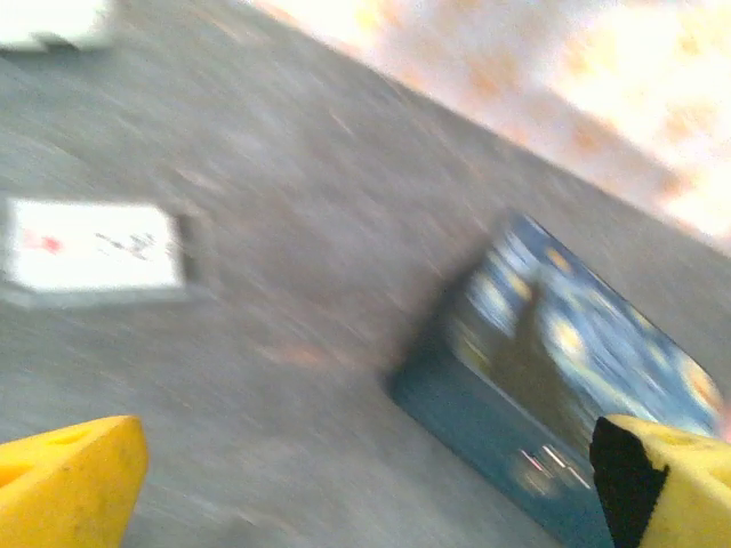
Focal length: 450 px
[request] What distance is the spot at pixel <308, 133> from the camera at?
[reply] 13.8 inches
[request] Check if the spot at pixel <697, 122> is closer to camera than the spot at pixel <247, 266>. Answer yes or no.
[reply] no
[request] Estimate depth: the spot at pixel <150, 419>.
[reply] 8.2 inches
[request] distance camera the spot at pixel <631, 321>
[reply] 11.0 inches
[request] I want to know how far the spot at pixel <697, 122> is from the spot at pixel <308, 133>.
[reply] 16.8 inches
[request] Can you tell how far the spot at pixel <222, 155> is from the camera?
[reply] 11.9 inches
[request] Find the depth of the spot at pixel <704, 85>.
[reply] 17.6 inches
